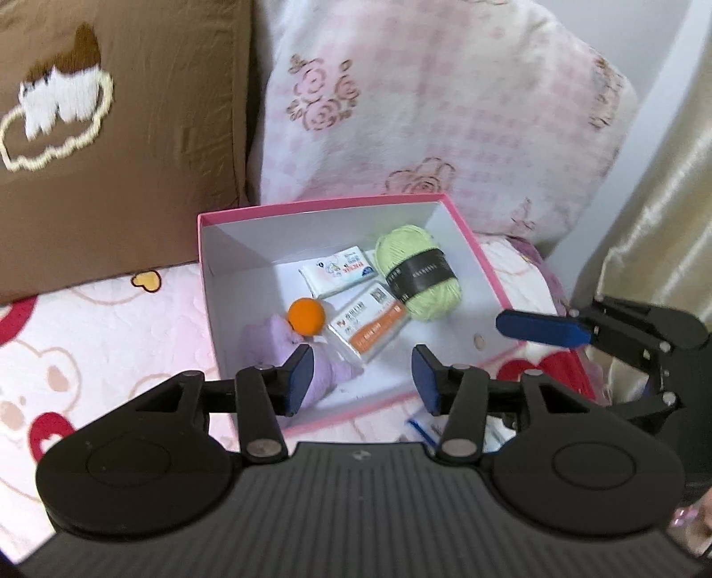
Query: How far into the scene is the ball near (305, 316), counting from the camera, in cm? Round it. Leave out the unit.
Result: 34
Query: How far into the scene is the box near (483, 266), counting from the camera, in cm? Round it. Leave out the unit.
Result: 35
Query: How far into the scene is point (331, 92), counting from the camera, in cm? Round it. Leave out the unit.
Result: 28
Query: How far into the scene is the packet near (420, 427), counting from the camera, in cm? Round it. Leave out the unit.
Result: 33
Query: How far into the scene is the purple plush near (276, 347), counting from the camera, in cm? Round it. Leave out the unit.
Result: 31
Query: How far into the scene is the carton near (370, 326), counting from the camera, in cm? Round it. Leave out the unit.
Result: 35
